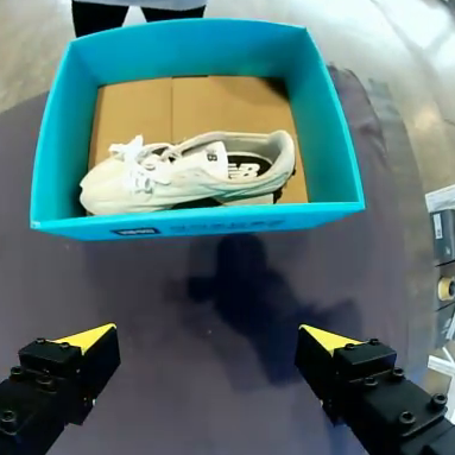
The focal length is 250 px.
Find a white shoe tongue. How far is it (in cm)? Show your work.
Position in the image: (212, 157)
Opposite edges: (176, 160), (227, 160)
Apparent size = 227 - 176 = 51 px
Real size ~ 5.8 cm
Depth = focal length * real size / apparent size = 250 * 5.8 / 51 = 28.4 cm
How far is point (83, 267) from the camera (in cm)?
35.7
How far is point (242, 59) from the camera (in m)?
0.344
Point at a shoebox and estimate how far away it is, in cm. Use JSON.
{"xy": [166, 82], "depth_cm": 38.4}
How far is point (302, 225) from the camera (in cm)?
32.6
